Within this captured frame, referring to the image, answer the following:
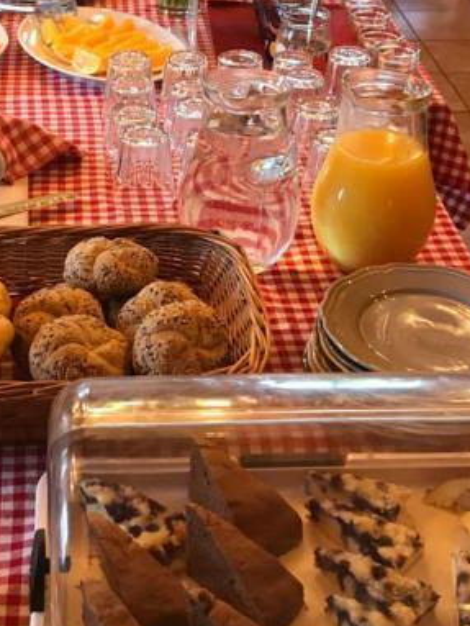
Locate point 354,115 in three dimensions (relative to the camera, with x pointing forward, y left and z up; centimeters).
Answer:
(144, -15, 25)

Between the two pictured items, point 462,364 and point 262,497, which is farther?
point 462,364

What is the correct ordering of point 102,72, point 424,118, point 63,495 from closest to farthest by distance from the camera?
1. point 63,495
2. point 424,118
3. point 102,72

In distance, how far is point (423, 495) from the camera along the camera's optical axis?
1.06 m

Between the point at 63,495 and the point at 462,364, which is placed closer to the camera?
the point at 63,495

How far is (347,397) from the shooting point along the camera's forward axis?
1067 millimetres

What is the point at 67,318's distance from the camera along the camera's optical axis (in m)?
1.14

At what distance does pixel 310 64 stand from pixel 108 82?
0.33 metres

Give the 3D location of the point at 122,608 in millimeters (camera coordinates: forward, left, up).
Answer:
(902, 87, -224)

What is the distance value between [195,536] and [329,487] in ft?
0.47

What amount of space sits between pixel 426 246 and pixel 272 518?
0.64 meters

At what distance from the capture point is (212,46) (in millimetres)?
2034

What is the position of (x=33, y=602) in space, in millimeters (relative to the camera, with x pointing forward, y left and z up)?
(944, 162, -230)

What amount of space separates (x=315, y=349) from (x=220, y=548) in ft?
1.18

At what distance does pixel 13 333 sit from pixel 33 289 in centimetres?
14

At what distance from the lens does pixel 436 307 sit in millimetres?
1294

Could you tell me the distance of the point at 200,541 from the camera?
0.96 metres

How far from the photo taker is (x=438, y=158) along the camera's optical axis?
1912 millimetres

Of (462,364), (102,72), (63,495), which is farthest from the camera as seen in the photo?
(102,72)

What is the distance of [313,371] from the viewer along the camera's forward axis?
4.11ft

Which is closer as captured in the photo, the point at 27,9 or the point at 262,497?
the point at 262,497

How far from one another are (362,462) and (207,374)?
16cm

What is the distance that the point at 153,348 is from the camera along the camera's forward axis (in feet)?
3.64
